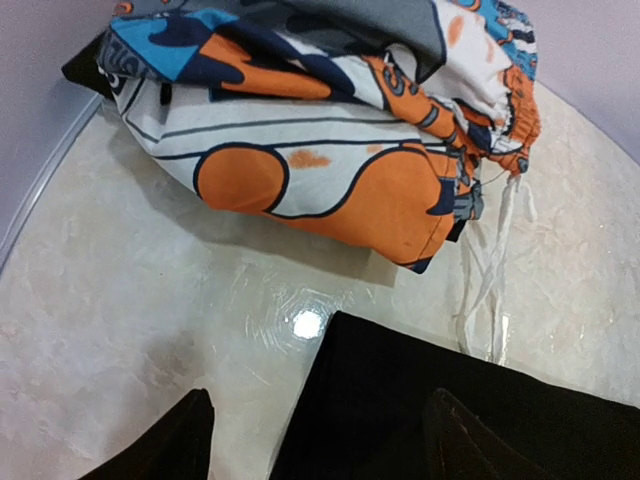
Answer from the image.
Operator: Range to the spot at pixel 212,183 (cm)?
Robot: 14.5 centimetres
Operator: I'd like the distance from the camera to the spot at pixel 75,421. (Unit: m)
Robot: 0.143 metres
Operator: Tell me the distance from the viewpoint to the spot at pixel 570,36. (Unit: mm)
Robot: 281 millimetres
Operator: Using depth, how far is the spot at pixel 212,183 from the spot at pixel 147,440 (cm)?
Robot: 10.8 centimetres
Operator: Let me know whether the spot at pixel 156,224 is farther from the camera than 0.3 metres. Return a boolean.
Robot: false
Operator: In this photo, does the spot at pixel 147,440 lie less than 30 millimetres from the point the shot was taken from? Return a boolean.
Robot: false
